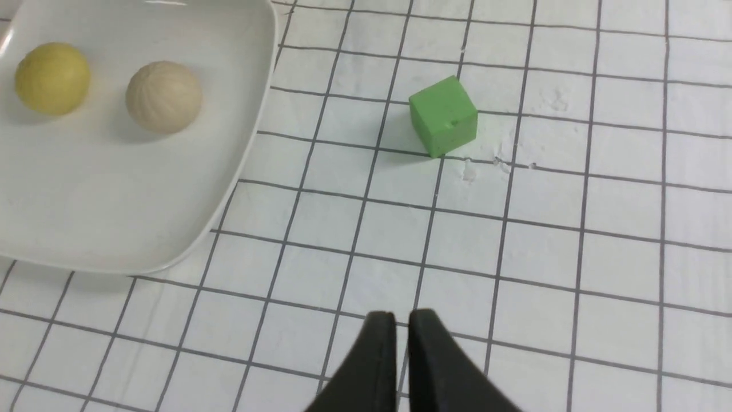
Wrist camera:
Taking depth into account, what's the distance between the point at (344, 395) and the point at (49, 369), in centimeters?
Close to 34.8 cm.

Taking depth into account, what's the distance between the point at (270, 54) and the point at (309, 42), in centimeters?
Close to 4.4 cm.

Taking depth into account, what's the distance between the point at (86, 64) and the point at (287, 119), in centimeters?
Close to 16.0 cm.

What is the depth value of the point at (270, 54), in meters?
Roughly 0.400 m from the viewpoint.

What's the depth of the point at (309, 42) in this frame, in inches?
16.9 in, roughly.

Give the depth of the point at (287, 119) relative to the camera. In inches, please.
The camera is 15.8 in from the point at (287, 119).

